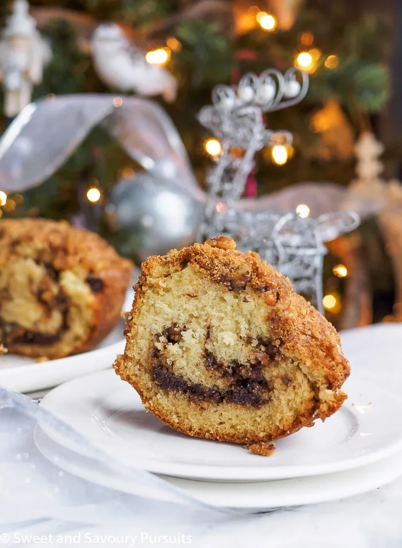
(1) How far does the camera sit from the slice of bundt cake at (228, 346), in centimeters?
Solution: 41.3 cm
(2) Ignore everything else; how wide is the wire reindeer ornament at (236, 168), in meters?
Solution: 0.092 m
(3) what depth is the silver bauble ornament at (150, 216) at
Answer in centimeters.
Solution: 66.7 cm
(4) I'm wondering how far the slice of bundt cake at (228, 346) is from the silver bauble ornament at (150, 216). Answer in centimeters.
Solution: 26.9 cm
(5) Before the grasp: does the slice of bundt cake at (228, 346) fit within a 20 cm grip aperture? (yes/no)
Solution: yes
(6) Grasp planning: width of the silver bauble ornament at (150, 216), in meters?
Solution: 0.069 m
